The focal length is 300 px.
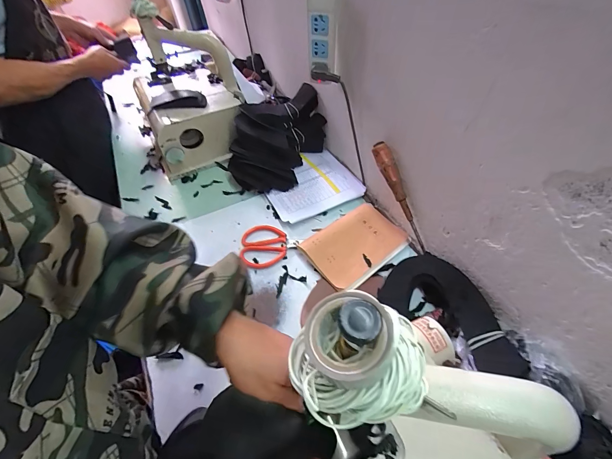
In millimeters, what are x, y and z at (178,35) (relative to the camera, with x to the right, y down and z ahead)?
(-328, -501, 788)

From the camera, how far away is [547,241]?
1.196ft

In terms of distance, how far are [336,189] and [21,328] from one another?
60.1 centimetres

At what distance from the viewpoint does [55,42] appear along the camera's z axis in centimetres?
74.4

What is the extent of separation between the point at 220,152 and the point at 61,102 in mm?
437

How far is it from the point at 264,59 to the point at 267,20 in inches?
7.34

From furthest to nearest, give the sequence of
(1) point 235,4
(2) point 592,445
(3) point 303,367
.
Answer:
(1) point 235,4 > (2) point 592,445 > (3) point 303,367

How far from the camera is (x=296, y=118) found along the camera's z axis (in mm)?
805

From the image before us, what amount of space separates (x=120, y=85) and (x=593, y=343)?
150.8 centimetres

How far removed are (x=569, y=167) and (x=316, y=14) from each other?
0.478m

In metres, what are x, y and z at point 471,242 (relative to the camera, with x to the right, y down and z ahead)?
(0.268, 0.020, 0.482)

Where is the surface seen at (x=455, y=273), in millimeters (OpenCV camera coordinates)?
(251, 74, 502)

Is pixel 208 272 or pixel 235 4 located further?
pixel 235 4

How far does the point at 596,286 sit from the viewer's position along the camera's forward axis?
0.331 m

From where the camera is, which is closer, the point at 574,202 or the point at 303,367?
the point at 303,367

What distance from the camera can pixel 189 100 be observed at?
30.51 inches

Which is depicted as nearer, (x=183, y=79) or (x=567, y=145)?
(x=567, y=145)

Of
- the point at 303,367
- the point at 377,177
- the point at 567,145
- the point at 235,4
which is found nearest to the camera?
the point at 303,367

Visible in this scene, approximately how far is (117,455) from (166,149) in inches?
25.30

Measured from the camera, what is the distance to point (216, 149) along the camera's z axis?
80.1cm

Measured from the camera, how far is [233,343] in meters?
0.288

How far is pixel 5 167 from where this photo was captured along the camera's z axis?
0.286 meters

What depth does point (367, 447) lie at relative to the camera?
0.306 m
